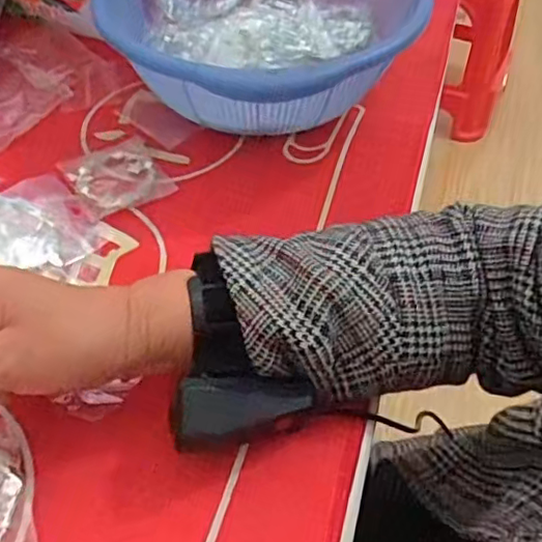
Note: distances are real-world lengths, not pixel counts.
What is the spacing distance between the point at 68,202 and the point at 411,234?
24.0 cm

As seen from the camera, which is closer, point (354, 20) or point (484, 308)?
point (484, 308)

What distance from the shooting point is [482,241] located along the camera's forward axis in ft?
1.088

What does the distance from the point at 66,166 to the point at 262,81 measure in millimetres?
175

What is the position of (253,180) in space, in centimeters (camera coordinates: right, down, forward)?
(-1.3, -6.8, 44.9)

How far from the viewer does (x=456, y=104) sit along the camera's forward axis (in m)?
1.572

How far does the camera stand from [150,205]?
0.434 meters

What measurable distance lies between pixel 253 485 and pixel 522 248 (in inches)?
7.17

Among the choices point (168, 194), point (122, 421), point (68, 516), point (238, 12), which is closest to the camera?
point (68, 516)

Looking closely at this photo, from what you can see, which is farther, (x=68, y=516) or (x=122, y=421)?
(x=122, y=421)

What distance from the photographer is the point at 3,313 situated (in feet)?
0.902

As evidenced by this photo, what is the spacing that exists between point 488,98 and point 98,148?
1396 millimetres

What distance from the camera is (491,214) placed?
34.8 centimetres

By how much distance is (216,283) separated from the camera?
12.10 inches

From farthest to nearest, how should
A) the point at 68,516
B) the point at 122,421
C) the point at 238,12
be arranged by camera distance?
the point at 238,12
the point at 122,421
the point at 68,516

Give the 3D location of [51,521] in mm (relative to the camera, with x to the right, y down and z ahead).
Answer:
(-106, 120, 303)

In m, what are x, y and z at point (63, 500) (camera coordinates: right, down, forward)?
(-0.103, 0.112, 0.310)

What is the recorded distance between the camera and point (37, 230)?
0.394m

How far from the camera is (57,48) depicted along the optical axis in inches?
22.02

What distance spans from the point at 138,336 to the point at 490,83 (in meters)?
1.550

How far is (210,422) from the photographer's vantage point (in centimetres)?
30.2

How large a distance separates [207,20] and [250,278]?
281mm

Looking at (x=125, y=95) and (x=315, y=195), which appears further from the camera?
(x=125, y=95)
